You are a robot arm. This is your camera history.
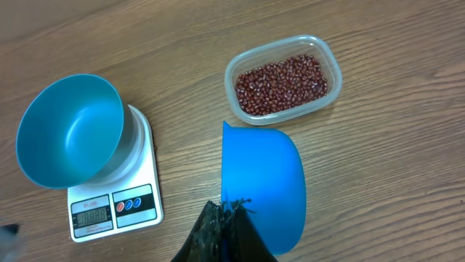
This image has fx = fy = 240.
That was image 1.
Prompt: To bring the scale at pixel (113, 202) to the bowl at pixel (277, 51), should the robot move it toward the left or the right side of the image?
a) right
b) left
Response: a

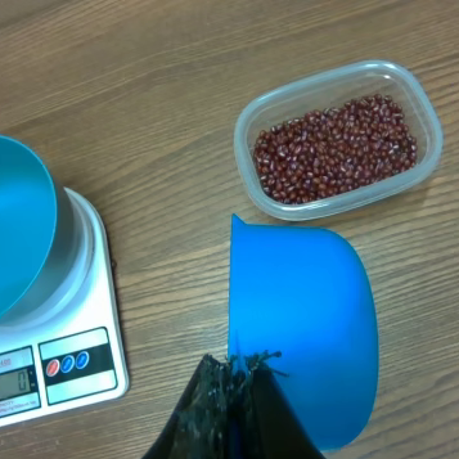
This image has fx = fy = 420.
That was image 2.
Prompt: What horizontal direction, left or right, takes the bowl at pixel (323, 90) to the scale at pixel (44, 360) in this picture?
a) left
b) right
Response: a

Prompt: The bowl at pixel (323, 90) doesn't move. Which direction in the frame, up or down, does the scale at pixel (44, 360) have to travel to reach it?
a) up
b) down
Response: a

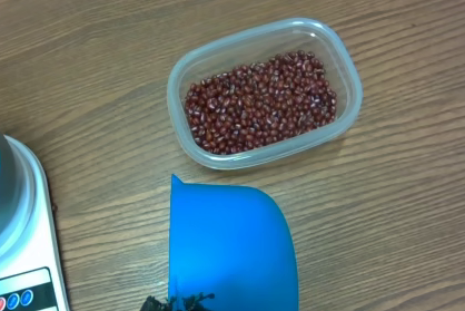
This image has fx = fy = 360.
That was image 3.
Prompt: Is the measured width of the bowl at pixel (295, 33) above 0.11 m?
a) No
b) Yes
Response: b

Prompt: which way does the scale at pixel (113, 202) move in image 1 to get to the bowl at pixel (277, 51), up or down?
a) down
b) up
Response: b

